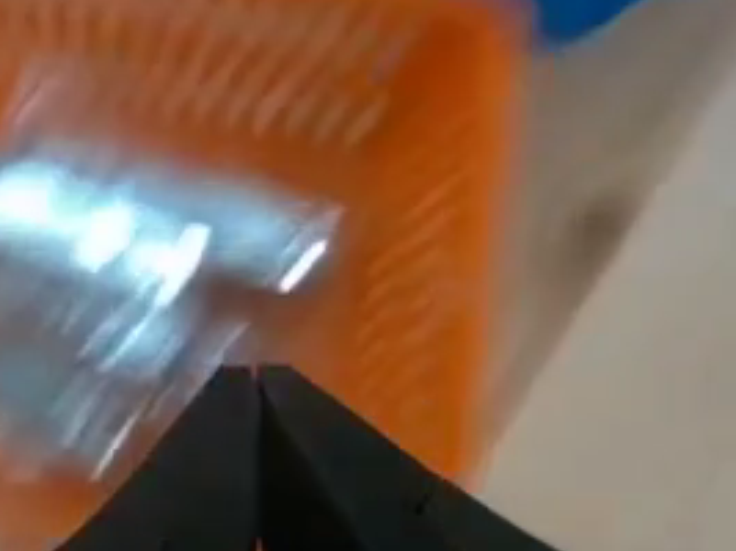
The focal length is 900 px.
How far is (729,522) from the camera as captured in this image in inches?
8.73

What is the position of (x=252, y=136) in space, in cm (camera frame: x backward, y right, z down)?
(-22.3, -2.9, -3.5)

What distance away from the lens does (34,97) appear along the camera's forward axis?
214 millimetres

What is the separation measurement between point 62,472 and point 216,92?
0.323ft

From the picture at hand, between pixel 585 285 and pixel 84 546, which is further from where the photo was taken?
pixel 585 285

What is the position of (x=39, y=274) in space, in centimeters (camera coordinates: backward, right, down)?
(-20.2, -7.7, 0.0)

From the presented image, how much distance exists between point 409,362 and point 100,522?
13.3 centimetres

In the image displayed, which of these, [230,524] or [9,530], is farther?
[9,530]

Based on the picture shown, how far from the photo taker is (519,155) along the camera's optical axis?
241 mm

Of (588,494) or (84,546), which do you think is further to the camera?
(588,494)

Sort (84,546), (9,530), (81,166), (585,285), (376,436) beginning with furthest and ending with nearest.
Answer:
(585,285)
(81,166)
(9,530)
(376,436)
(84,546)

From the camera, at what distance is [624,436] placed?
0.22 meters

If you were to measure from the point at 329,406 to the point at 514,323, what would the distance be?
0.14 m

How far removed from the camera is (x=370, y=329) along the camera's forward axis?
0.21 meters

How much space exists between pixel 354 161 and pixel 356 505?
0.535 ft

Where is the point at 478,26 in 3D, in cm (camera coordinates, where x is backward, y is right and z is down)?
(-19.9, 2.3, -5.4)

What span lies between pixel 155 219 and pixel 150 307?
0.072 feet

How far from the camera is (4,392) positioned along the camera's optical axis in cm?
19.3

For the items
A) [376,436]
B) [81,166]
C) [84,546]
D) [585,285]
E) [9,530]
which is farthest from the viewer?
[585,285]

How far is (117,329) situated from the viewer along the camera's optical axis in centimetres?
20.2

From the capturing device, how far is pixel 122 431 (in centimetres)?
19.6

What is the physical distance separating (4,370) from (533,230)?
13.3cm

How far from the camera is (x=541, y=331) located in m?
0.23
